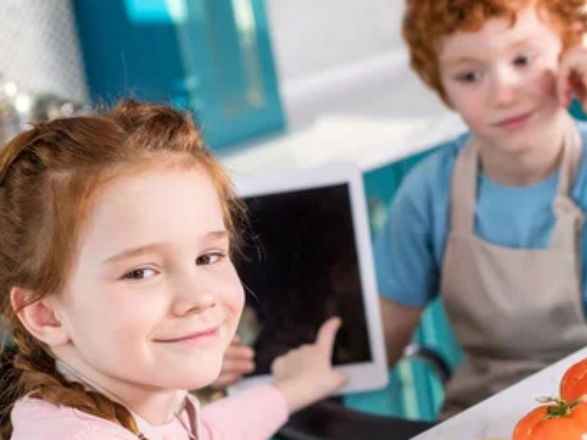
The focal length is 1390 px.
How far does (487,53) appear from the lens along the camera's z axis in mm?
1810

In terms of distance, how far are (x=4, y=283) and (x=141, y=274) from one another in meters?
0.16

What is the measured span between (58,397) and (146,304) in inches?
4.6

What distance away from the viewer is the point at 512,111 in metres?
1.81

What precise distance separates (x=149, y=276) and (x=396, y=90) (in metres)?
2.13

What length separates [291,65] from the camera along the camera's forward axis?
3.49m

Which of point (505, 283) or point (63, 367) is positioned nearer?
point (63, 367)

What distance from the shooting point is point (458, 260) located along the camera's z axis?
6.35ft

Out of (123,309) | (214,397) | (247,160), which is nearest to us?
(123,309)

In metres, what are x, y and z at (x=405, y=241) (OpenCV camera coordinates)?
(0.16, 0.03, 1.96)

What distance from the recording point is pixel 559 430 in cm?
108

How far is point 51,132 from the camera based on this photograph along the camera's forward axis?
4.15 feet

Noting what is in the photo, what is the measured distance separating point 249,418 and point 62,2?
1601mm

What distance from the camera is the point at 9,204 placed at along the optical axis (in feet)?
4.16

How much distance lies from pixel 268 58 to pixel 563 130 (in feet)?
3.83

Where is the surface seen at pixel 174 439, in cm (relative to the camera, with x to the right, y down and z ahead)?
(-11, 20, 131)

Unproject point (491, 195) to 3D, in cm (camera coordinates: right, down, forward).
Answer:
(27, -3, 192)

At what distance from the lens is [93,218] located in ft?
3.93

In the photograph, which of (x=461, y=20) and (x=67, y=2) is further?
(x=67, y=2)

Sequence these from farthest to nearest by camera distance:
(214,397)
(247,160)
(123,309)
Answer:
(247,160) > (214,397) > (123,309)

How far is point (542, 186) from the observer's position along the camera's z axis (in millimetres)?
1884

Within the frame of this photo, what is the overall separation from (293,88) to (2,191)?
7.19 ft
